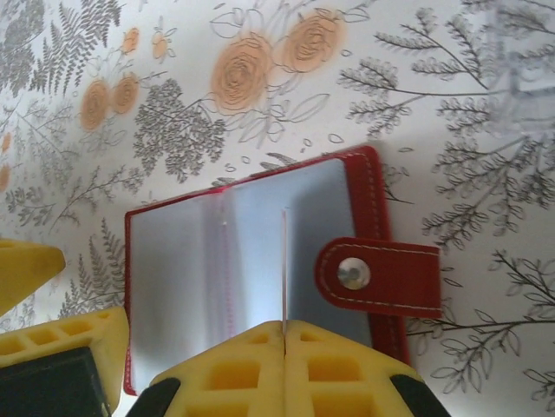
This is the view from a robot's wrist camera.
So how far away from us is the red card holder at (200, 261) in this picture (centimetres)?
17.1 cm
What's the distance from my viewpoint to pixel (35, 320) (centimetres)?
27.4 cm
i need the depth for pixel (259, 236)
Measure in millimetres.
153 mm
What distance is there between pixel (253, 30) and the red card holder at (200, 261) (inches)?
4.8 in
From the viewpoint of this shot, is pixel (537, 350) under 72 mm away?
no
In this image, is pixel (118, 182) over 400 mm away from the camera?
no
